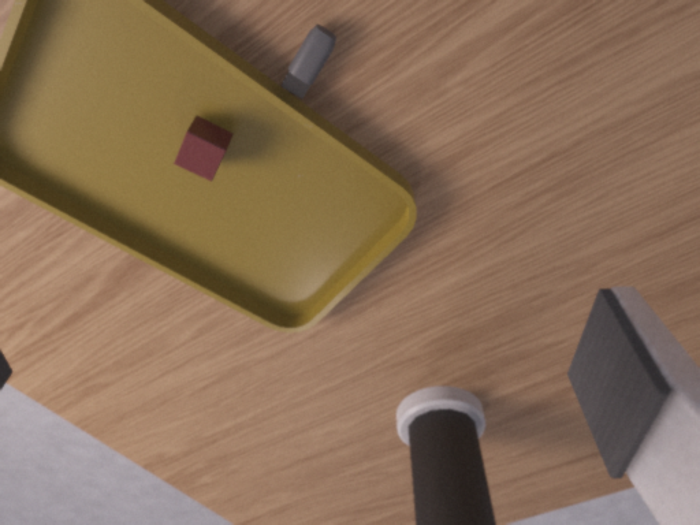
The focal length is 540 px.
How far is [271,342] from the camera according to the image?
50.8 centimetres

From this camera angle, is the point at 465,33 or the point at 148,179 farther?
the point at 148,179

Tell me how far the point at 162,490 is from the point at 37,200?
6.512ft

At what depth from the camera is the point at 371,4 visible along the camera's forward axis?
0.327m

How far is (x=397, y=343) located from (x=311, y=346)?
3.19 inches

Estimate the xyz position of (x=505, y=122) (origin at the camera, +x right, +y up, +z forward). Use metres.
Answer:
(0.107, 0.096, 0.372)

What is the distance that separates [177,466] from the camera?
638mm

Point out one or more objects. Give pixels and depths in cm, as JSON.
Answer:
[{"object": "plug", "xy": [309, 60], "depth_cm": 33.3}, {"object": "tray", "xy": [125, 131], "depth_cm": 37.6}, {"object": "cube", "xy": [203, 148], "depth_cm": 35.4}]

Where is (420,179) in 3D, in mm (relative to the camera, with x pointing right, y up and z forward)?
(52, 61, 400)

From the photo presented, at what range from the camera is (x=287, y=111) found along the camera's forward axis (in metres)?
0.348

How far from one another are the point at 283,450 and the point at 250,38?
44.9 cm

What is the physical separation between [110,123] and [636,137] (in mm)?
366

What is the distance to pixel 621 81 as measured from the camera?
0.354m

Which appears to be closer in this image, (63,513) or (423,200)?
(423,200)

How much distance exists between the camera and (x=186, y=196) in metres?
0.408

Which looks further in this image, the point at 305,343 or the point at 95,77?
the point at 305,343

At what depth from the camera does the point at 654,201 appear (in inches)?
16.12

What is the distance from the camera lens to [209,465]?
635 mm
